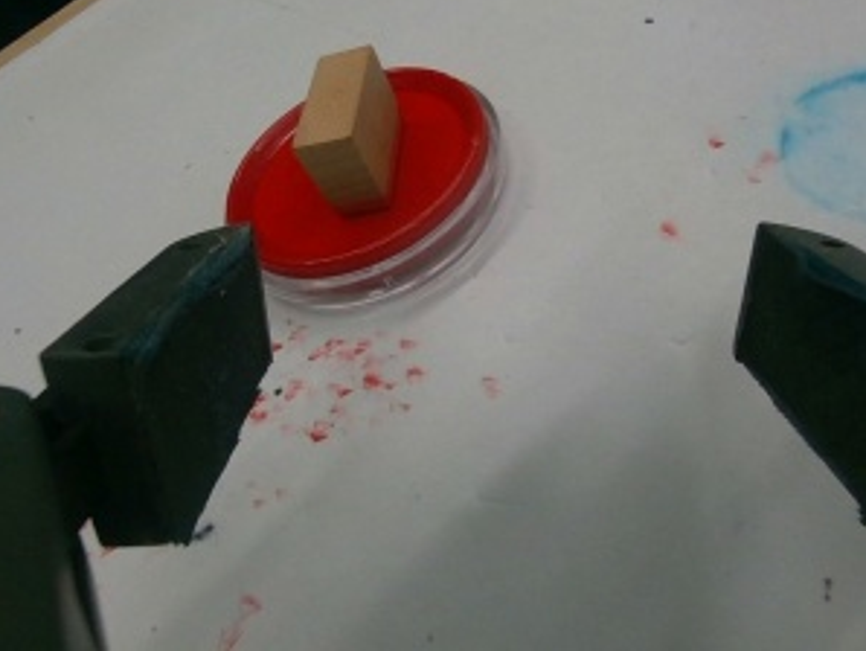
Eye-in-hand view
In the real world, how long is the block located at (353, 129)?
4.1 cm.
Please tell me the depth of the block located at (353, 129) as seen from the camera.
14.1 cm.
